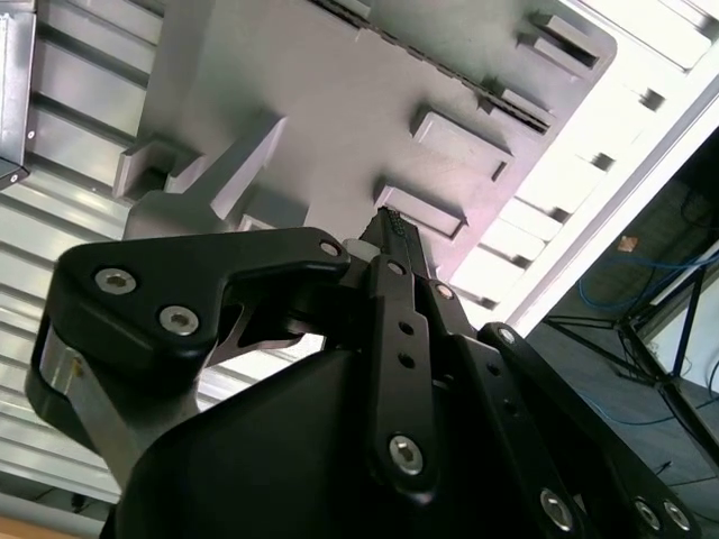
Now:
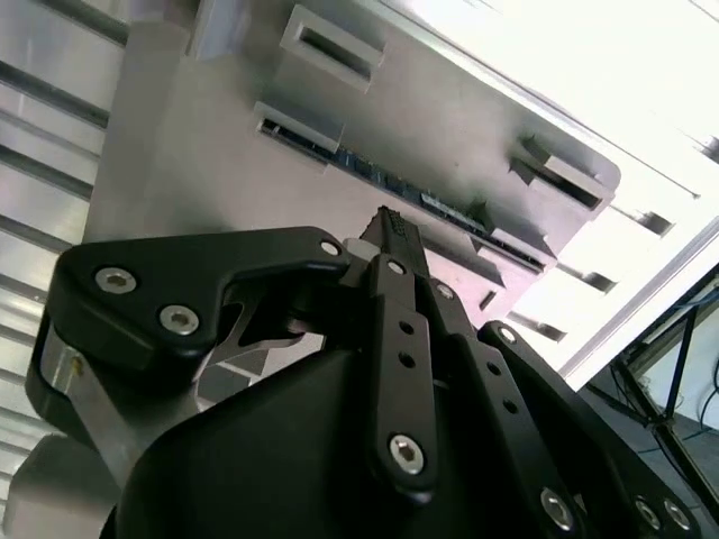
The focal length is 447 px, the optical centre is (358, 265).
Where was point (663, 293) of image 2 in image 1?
[658, 171]
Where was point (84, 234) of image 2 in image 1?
[139, 118]
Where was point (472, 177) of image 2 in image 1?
[484, 52]
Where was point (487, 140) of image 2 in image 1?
[496, 15]
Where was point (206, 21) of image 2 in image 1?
out of view
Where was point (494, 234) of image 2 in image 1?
[504, 95]
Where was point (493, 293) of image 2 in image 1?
[504, 164]
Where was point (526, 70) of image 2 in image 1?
out of view
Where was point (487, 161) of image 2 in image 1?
[497, 35]
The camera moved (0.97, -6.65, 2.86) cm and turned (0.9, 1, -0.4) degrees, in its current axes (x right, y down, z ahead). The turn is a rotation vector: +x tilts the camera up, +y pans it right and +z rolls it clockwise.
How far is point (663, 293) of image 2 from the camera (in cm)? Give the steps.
Match in image 1: (658, 171)
Lens distortion: small
Without the rotation = (658, 171) rotated by (-0.9, -1, 0.4) degrees = (647, 181)
Shift in y = 181 - 293 = -112 px
Pixels from centre = 181 - 265 = -84 px
Depth = (focal length * move down - pixels from centre * move ahead) / shift = (447 * (-6.65) - (-84) * 2.86) / (-112) = (-2972.55 - (-240.24)) / (-112) = -2732.31 / (-112) = 24.4 cm
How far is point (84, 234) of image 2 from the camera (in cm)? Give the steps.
Match in image 1: (139, 118)
Lens distortion: small
Without the rotation = (139, 118) rotated by (-0.9, -1, 0.4) degrees = (131, 123)
Shift in y = 123 - 234 = -111 px
Pixels from centre = 123 - 265 = -142 px
Depth = (focal length * move down - pixels from centre * move ahead) / shift = (447 * (-6.65) - (-142) * 2.86) / (-111) = (-2972.55 - (-406.12)) / (-111) = -2566.43 / (-111) = 23.1 cm
